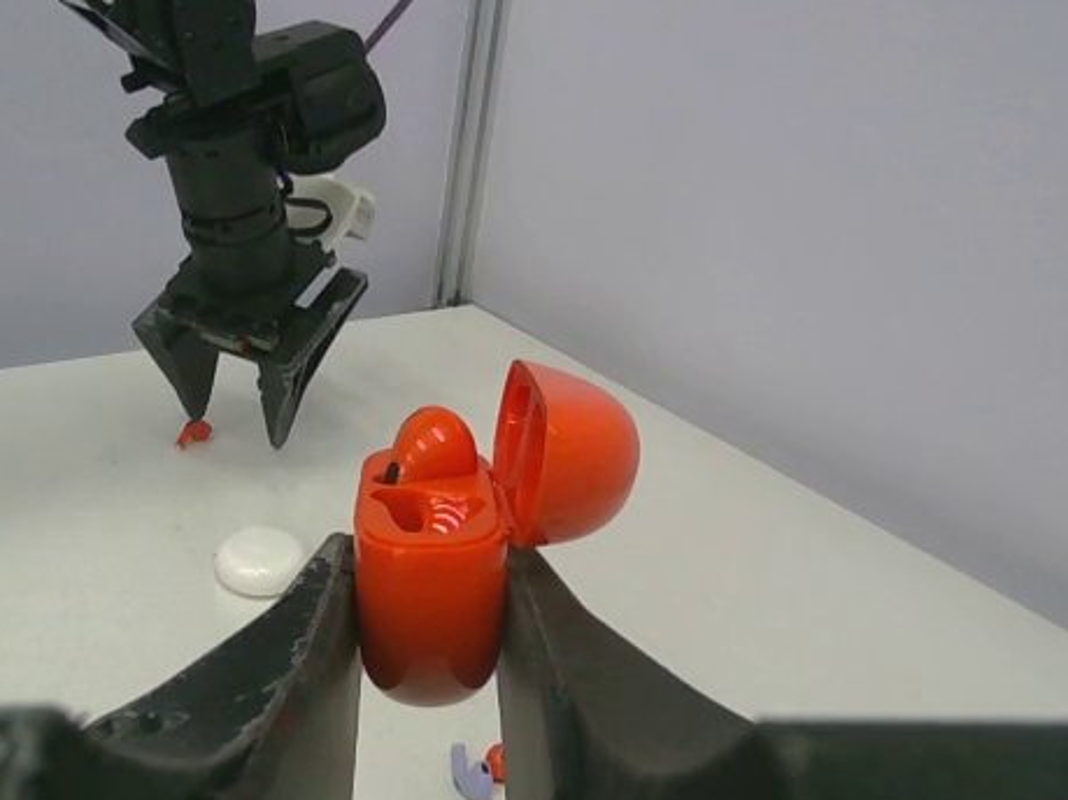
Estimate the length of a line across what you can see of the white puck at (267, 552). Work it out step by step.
True size ≈ 4.5 cm
Opposite edges: (231, 589), (287, 533)
Apparent size = √((287 - 231)² + (589 - 533)²) = 79 px
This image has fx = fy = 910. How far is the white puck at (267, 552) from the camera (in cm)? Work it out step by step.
Depth = focal length · true size / apparent size = 910 · 4.5 / 79 = 51.8 cm
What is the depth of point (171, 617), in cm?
46.3
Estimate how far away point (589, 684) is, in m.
0.09
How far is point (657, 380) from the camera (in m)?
0.81
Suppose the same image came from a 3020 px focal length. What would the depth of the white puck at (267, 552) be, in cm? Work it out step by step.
Depth = focal length · true size / apparent size = 3020 · 4.5 / 79 = 172.0 cm
